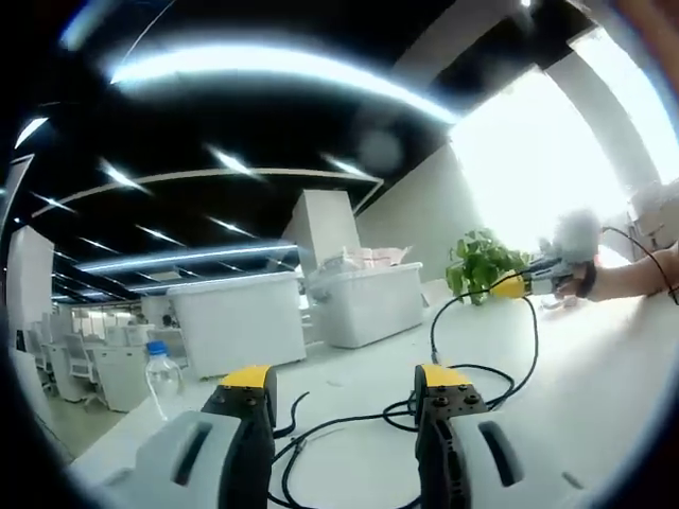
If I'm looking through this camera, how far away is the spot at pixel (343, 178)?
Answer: About 331 centimetres.
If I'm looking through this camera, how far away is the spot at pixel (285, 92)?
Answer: About 173 centimetres.
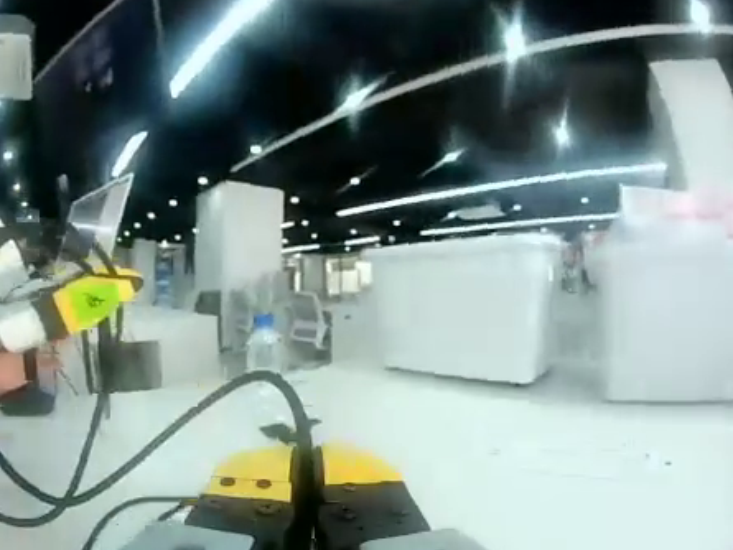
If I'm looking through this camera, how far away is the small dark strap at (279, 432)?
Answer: About 40 centimetres.
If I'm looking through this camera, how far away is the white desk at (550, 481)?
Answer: About 26 centimetres.
